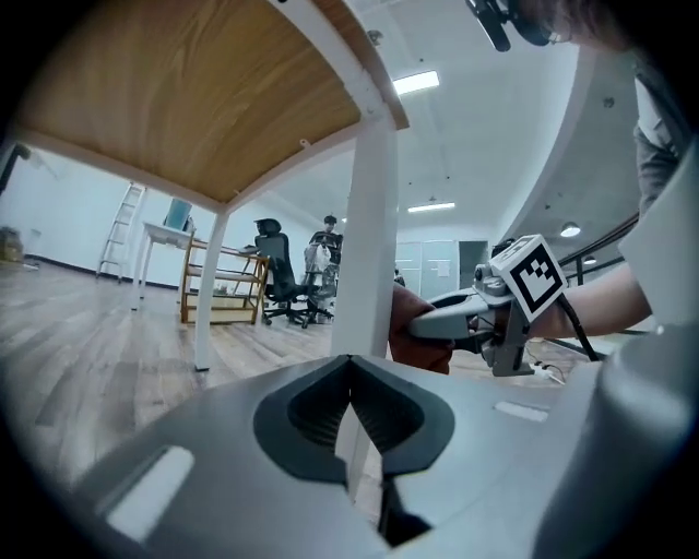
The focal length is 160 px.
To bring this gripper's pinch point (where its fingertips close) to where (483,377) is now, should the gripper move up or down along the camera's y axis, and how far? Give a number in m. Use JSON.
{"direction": "down", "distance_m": 0.507}

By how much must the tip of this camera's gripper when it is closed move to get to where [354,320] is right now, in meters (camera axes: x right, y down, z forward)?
(-0.001, -0.007, 0.060)

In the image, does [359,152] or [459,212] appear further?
[459,212]

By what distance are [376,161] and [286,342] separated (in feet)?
4.038

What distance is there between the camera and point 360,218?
18.7cm

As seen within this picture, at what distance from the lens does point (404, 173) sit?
3.804 meters

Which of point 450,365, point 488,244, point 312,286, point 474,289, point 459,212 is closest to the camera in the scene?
point 474,289

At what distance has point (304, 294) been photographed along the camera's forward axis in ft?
5.987

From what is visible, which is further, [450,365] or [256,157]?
[450,365]

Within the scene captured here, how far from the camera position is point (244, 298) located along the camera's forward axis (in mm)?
1582

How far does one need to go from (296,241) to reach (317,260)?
3.283 metres

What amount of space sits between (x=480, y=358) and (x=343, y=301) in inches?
55.17

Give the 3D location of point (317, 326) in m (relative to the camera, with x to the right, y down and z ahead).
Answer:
(-0.352, 0.581, 1.833)

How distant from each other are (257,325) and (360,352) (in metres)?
1.609

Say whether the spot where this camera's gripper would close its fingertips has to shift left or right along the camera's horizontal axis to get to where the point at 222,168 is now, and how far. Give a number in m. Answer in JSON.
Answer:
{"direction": "left", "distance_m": 0.387}

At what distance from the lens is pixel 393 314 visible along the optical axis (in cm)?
19.5

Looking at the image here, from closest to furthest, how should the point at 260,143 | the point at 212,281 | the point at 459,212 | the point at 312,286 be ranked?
1. the point at 260,143
2. the point at 212,281
3. the point at 312,286
4. the point at 459,212

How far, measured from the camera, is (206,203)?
1.731ft

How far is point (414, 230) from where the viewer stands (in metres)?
5.148

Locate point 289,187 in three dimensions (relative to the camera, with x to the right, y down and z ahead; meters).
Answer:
(-1.726, -2.677, 4.419)

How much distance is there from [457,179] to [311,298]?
470.1 centimetres

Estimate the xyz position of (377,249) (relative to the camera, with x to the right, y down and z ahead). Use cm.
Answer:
(3.1, -2.9, 17.0)

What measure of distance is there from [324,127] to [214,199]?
58.3 cm

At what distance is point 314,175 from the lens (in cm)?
423.4

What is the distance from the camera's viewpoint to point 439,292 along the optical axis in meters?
4.391

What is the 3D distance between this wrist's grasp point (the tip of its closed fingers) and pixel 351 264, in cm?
9.9

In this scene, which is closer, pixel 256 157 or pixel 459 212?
pixel 256 157
